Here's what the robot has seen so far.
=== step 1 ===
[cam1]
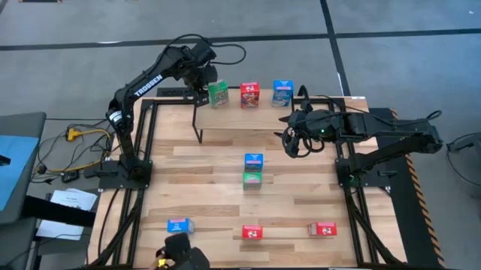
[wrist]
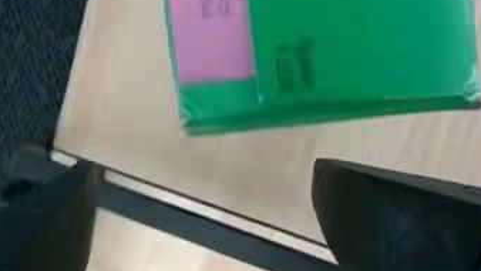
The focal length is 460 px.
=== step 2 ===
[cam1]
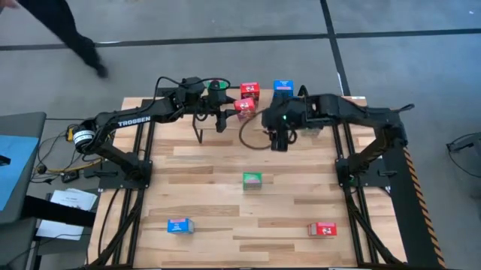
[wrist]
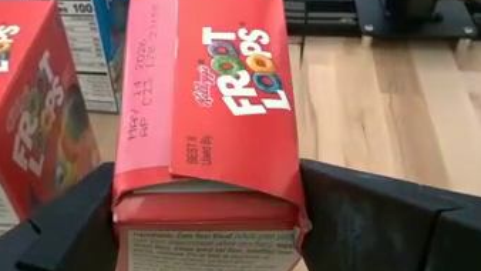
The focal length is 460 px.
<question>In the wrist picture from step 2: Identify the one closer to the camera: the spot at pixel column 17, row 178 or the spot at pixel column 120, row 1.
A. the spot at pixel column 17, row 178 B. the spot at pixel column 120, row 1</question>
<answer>A</answer>
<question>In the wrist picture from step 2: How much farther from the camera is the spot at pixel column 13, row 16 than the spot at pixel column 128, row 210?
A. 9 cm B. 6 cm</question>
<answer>B</answer>
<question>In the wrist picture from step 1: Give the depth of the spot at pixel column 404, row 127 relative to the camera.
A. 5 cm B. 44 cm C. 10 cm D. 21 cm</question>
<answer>D</answer>
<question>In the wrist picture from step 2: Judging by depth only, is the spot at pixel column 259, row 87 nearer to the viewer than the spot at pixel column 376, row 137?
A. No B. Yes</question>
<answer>B</answer>
